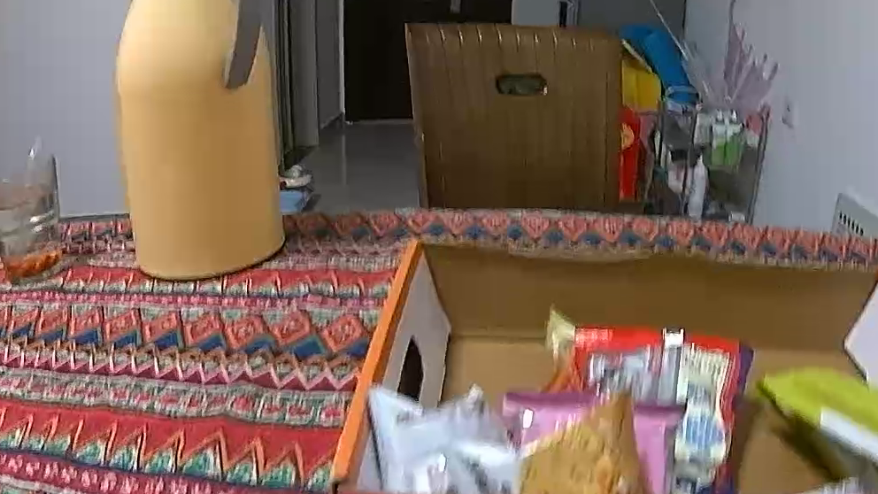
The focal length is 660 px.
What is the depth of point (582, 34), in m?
1.12
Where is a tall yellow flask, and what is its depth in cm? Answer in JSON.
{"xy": [198, 109], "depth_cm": 44.8}
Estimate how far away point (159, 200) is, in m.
0.47
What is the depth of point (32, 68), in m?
2.20
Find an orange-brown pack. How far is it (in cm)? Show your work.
Location: (582, 461)
Edges: (520, 469), (637, 447)
Size in the image = sqrt((637 - 520)^2 + (469 - 447)^2) = 119 px
Real size: about 4.4 cm
Distance = focal length * real size / size in the image = 660 * 4.4 / 119 = 24.4 cm
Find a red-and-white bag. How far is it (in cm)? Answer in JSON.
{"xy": [653, 365], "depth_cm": 33.7}
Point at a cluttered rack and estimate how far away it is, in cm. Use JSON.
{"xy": [711, 152], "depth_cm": 189.2}
